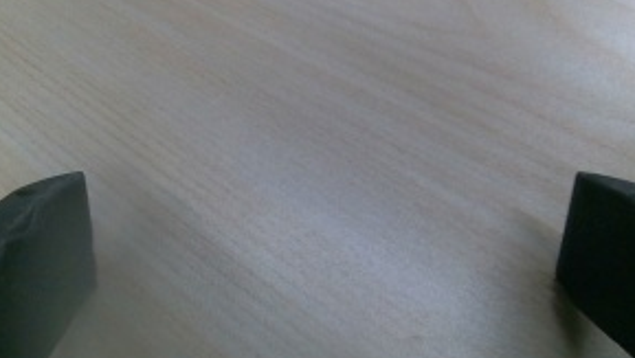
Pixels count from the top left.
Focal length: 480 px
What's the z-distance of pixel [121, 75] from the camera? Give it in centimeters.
11.6 cm
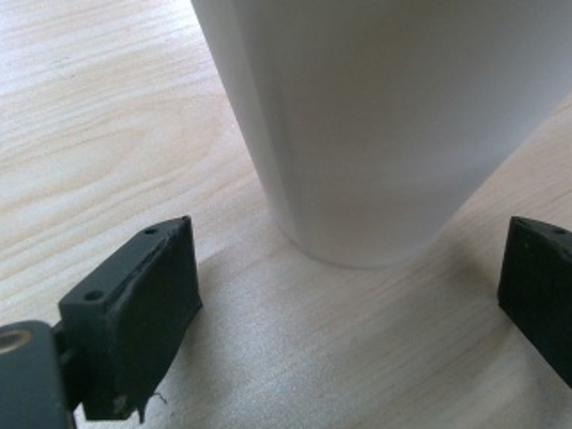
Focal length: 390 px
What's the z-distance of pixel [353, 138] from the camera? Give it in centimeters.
5.0 cm
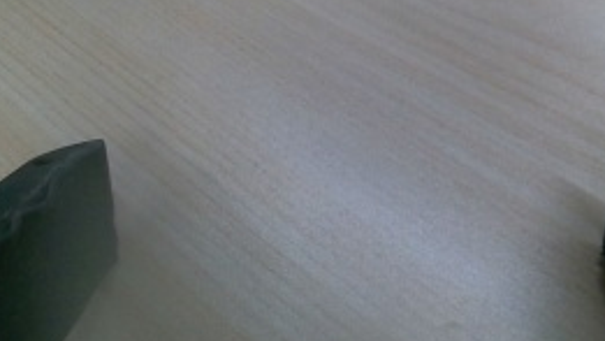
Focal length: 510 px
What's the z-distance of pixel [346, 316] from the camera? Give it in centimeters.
9.4 cm
